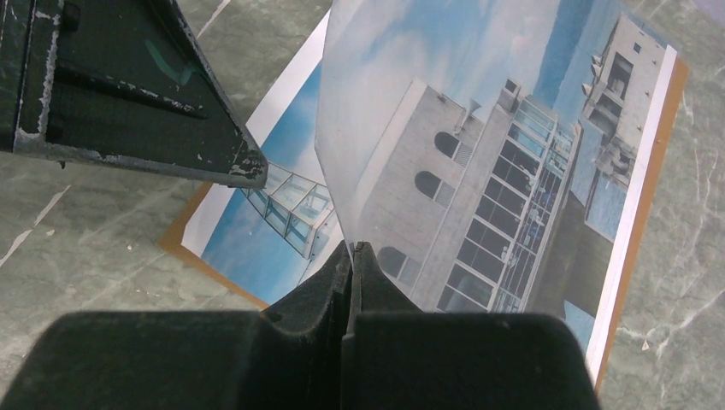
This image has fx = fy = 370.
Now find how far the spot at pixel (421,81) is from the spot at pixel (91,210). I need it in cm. 22.2 cm
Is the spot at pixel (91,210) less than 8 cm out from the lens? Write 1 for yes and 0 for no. 0
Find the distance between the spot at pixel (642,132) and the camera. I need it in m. 0.340 m
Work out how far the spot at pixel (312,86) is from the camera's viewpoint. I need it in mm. 243 mm
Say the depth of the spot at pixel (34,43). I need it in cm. 8.7 cm
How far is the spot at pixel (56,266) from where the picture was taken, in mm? 184 mm
